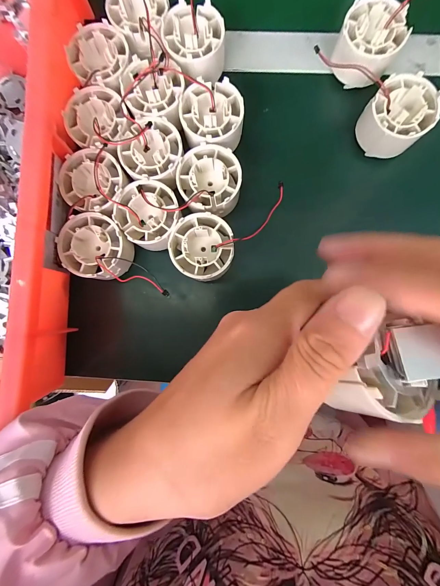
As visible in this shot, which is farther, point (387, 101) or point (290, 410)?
point (387, 101)

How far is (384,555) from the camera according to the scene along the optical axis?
0.468 ft

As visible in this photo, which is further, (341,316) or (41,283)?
(41,283)

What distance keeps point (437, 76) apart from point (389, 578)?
387 millimetres

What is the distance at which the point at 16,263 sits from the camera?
6.49 inches

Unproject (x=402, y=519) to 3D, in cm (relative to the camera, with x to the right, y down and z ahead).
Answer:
(11.3, 14.0, 16.2)

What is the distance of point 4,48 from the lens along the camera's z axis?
0.261 meters

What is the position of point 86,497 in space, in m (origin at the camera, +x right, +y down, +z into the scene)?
(-0.052, 0.080, 0.102)

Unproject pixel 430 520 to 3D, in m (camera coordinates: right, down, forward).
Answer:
(0.132, 0.143, 0.164)

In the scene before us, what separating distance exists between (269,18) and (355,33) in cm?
55.3

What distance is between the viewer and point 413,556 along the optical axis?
0.142m

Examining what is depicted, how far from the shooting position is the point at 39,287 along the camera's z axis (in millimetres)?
176

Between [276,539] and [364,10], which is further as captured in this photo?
[364,10]

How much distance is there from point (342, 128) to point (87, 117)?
23.9 centimetres

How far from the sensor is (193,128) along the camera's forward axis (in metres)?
0.214

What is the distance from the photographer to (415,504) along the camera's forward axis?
0.177m

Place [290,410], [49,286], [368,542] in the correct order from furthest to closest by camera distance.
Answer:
[49,286], [368,542], [290,410]

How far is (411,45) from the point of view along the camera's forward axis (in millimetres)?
249

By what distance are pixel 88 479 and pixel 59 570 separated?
49 millimetres

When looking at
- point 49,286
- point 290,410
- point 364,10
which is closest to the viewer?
point 290,410

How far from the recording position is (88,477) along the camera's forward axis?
0.350ft

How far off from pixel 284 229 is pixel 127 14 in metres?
0.237
